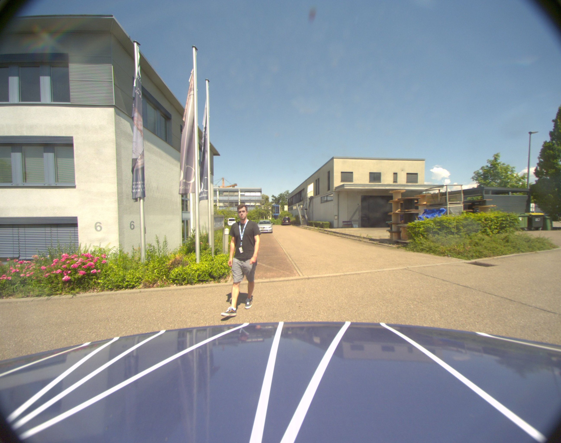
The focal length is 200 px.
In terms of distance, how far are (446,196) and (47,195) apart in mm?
17328

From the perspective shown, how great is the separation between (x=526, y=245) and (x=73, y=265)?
15.2 metres

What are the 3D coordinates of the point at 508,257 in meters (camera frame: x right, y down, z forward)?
(7.90, 1.19, 6.86)

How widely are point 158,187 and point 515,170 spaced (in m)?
33.3

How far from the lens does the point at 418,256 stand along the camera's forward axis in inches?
312

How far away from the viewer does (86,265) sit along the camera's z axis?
16.3ft

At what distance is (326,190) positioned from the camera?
27.9 meters

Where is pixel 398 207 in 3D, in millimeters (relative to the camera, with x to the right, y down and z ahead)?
(6375, -863, 10702)

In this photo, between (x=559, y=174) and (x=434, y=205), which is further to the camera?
(x=559, y=174)

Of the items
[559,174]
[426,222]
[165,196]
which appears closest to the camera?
[426,222]

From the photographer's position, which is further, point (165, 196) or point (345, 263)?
point (165, 196)

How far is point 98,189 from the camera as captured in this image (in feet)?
26.1

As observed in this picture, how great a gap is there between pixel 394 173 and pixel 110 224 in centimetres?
2892

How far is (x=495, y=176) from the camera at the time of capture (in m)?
21.3

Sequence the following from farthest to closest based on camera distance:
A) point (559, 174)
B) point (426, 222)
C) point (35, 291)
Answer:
point (559, 174), point (426, 222), point (35, 291)

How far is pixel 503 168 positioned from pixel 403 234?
76.0 ft

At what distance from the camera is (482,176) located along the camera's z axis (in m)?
22.9

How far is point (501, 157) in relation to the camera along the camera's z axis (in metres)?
21.6

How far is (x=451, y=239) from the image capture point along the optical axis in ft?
27.0

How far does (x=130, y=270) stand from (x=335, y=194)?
909 inches

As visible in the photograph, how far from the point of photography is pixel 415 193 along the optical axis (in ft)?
85.7

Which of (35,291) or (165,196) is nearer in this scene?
(35,291)

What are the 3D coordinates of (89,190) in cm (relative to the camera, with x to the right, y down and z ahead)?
(-773, -135, 792)
